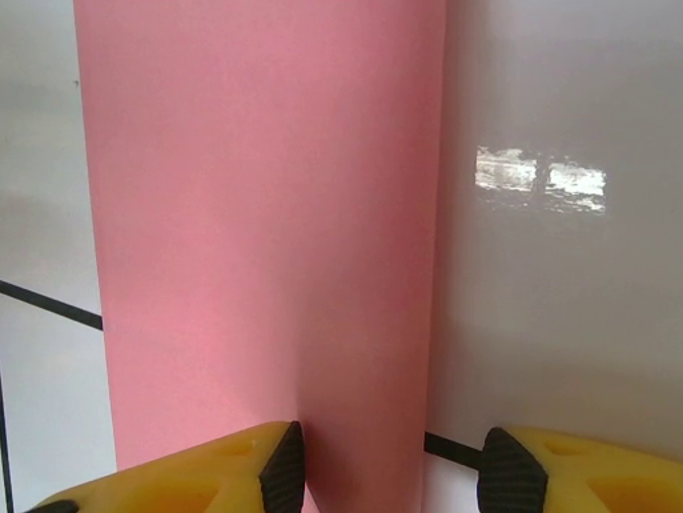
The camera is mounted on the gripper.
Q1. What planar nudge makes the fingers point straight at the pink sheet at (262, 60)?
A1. 0.9 inches to the left, 2.4 inches up

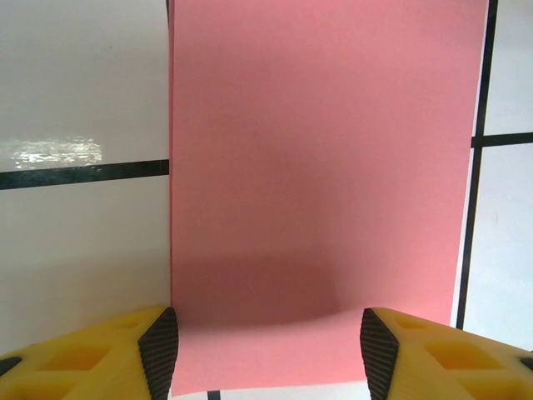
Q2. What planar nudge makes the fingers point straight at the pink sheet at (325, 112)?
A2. 0.6 inches to the right, 2.1 inches up

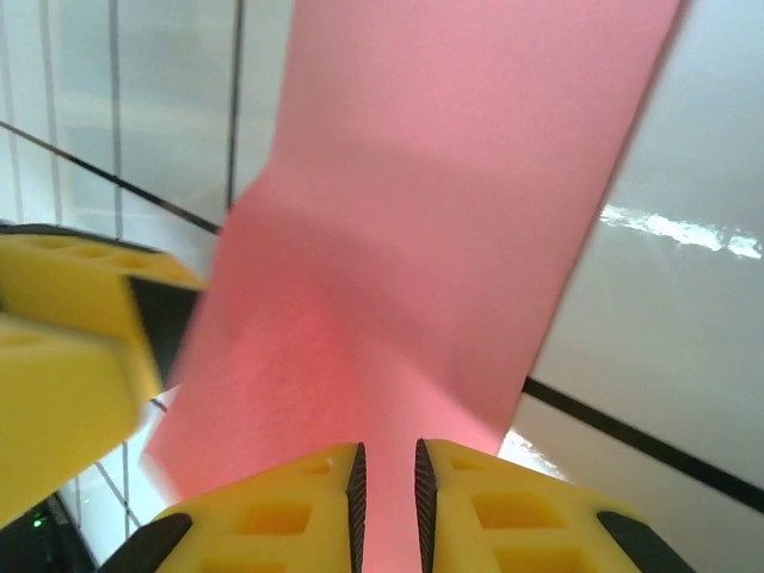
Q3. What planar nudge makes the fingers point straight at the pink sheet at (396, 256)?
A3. 0.1 inches to the right, 1.1 inches up

